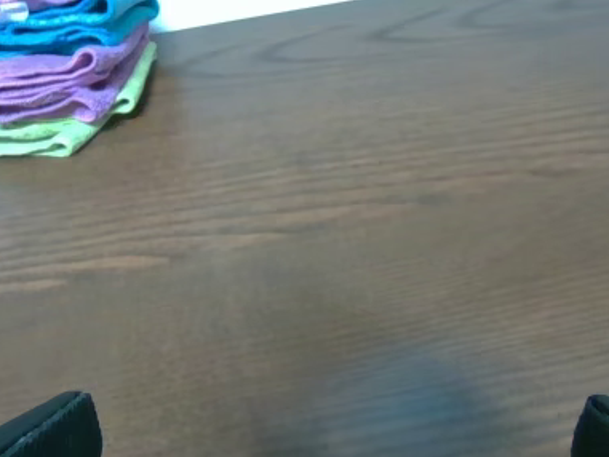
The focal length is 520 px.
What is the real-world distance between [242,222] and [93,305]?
101 millimetres

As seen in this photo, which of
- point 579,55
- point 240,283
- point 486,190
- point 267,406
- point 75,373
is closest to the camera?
point 267,406

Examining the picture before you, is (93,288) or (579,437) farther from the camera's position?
(93,288)

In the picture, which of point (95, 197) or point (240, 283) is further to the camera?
point (95, 197)

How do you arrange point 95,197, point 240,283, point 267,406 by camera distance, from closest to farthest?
1. point 267,406
2. point 240,283
3. point 95,197

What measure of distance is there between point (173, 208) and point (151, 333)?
0.101 metres

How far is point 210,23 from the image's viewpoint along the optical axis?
0.587m

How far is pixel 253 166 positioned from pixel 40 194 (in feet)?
0.508

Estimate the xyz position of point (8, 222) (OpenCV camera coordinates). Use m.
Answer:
(-0.202, -0.004, 0.366)

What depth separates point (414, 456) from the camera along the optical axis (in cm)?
21.9

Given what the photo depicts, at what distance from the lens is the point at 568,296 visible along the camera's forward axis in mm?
269

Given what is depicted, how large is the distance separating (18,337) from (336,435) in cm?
18.5

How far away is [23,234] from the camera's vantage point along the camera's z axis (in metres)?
0.355

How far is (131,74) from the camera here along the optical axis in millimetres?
455

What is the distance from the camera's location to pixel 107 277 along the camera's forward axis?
31.7 cm

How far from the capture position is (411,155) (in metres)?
0.371

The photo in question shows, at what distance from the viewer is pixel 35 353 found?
282 mm

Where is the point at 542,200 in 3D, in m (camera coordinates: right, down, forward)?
(0.152, -0.018, 0.324)

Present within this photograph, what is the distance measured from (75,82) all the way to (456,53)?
0.325 meters

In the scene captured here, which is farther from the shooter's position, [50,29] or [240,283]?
[50,29]

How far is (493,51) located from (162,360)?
1.285 feet

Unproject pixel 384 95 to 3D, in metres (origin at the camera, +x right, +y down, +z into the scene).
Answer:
(0.068, -0.112, 0.435)

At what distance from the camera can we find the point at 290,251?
31.5 cm
